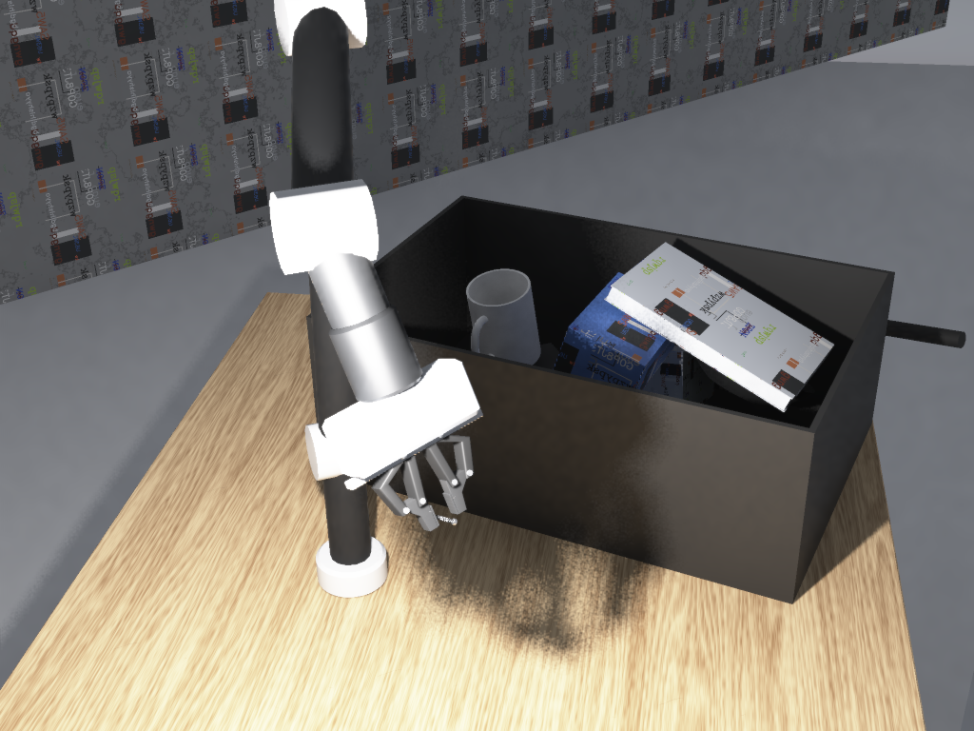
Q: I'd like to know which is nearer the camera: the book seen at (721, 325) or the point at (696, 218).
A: The book seen at (721, 325).
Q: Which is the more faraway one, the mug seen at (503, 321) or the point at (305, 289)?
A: The point at (305, 289).
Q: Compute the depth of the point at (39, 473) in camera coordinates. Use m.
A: 3.21m.
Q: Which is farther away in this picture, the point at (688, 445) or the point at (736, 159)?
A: The point at (736, 159).
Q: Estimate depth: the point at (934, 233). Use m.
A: 4.33m.
